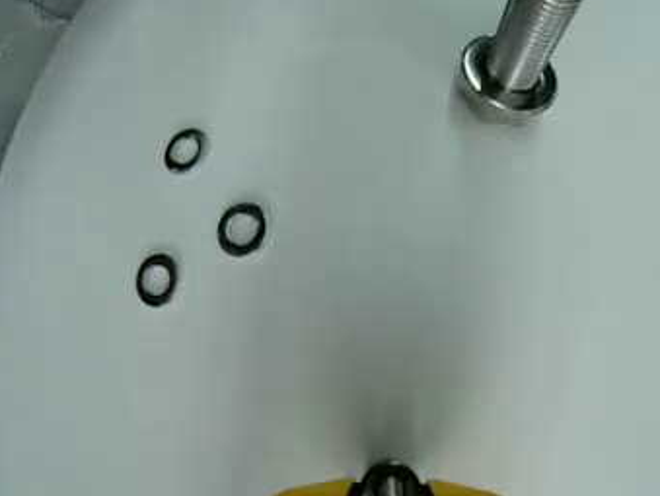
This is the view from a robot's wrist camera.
1. Distance of the spot at <337, 98> from the lens? No need to be exact.
150 mm
2. Along the viewing direction, how far away is the spot at <337, 148>? No need to be exact.
144 mm
3. is the spot at <608, 230> behind the spot at <226, 129> depth-wise
no
4. I want to know how far the spot at <608, 230> is from the spot at <226, 129>. No need to be exact.
148 mm
5. How much distance separates the camera from the spot at <645, 251>? No need to be exact.
122 mm
